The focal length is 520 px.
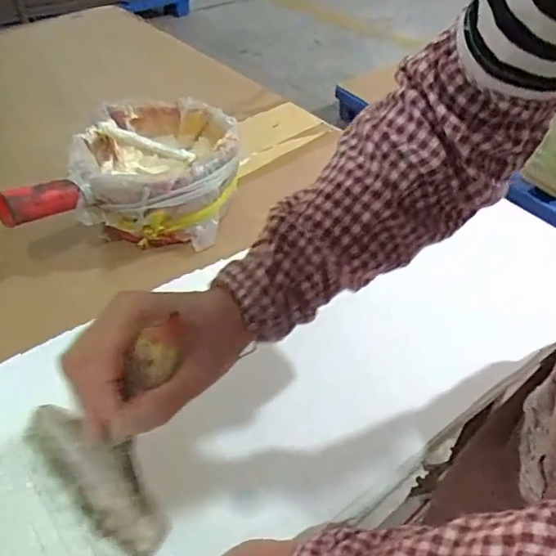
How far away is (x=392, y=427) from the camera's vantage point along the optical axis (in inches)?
17.64

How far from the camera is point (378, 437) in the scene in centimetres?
44.3

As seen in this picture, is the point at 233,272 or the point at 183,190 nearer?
the point at 233,272

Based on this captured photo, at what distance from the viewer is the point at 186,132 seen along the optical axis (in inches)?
28.68

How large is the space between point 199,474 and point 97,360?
0.551 ft

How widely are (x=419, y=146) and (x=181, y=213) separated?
1.107 ft

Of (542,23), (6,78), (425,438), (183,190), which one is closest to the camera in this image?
(542,23)

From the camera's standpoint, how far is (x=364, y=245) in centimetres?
35.8

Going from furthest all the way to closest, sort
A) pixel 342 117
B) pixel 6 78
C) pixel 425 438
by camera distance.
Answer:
pixel 342 117 → pixel 6 78 → pixel 425 438

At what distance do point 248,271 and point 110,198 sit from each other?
1.039 feet

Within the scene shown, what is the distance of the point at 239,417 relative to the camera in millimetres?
451

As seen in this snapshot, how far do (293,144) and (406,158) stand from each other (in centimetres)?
53.3

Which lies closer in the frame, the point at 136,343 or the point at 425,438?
the point at 136,343

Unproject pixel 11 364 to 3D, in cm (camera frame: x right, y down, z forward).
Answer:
(-24.8, 8.0, 48.5)

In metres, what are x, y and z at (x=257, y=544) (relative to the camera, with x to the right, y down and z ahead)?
(-0.014, 0.189, 0.368)

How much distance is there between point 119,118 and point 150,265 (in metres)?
0.22

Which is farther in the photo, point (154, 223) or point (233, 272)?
point (154, 223)

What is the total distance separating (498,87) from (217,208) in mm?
395

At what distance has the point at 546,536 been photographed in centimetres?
22.4

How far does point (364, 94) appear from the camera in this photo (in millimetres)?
2696

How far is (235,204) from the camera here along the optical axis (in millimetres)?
751

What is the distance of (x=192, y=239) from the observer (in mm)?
646

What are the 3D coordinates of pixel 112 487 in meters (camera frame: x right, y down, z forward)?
(-0.106, 0.134, 0.333)
